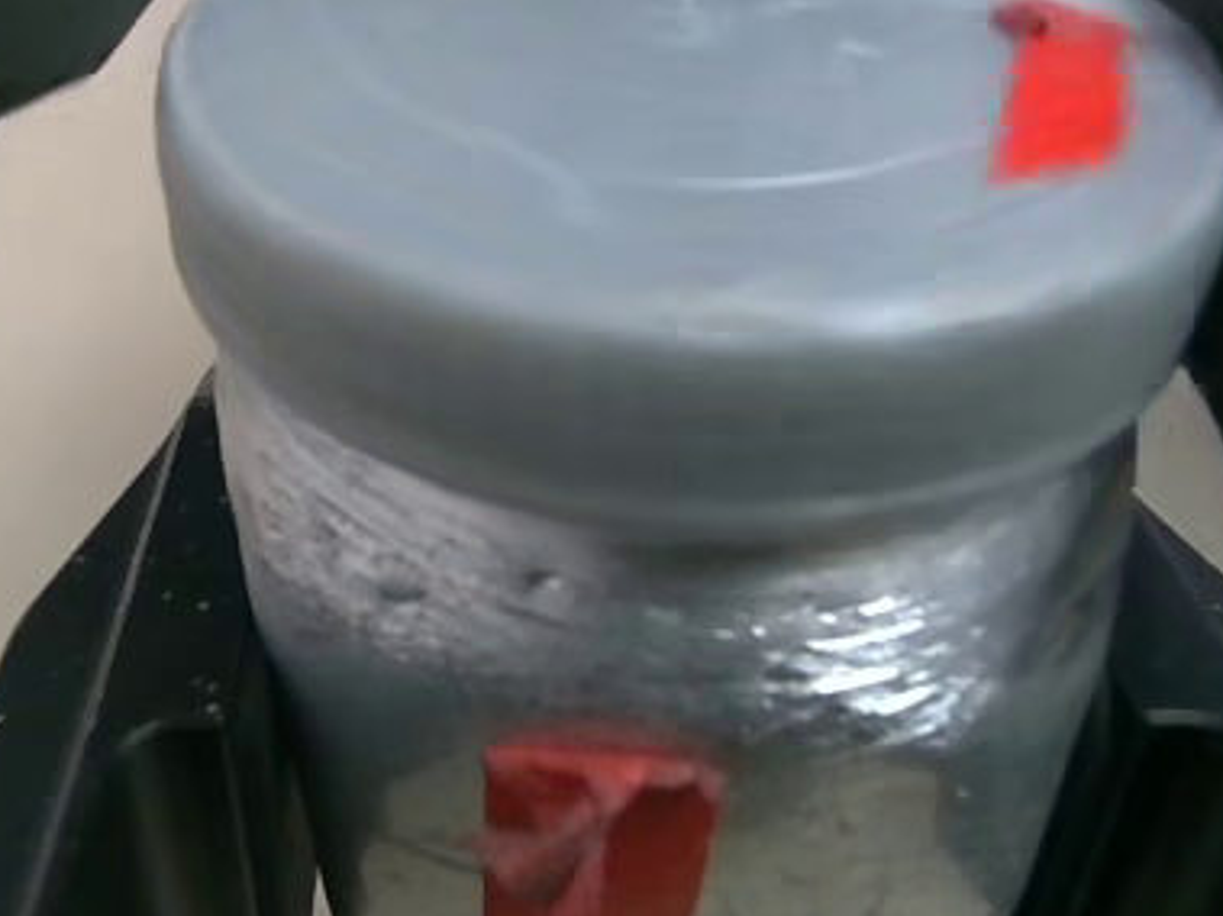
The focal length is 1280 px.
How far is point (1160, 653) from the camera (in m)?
0.063
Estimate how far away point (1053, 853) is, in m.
0.064
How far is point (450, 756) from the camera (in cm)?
5.8
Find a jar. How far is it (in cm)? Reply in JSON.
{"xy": [682, 391], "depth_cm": 4.8}
